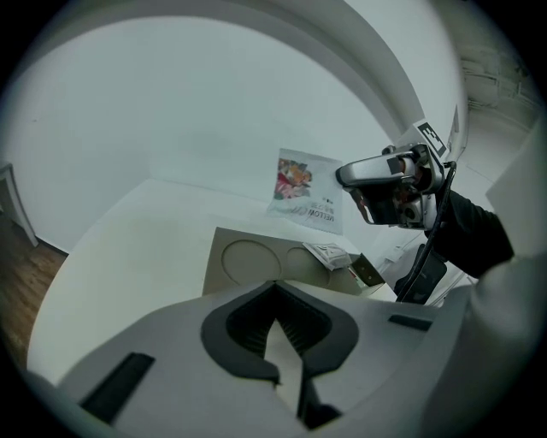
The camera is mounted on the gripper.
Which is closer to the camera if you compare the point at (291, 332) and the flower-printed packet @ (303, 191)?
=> The point at (291, 332).
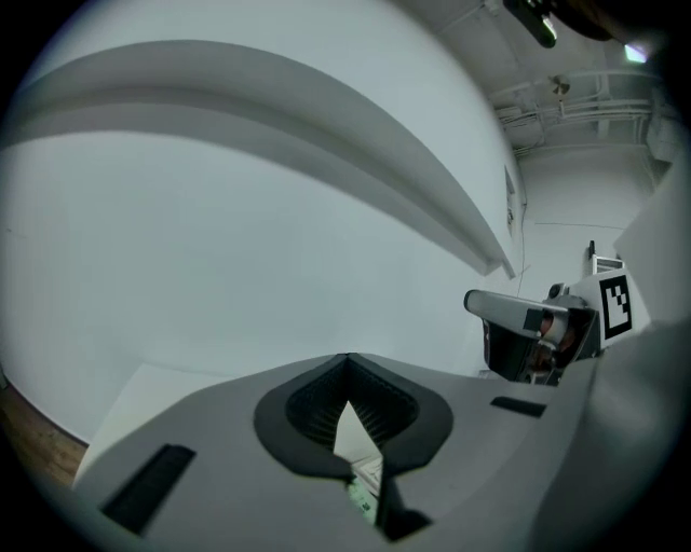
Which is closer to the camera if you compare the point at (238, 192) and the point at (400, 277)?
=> The point at (238, 192).
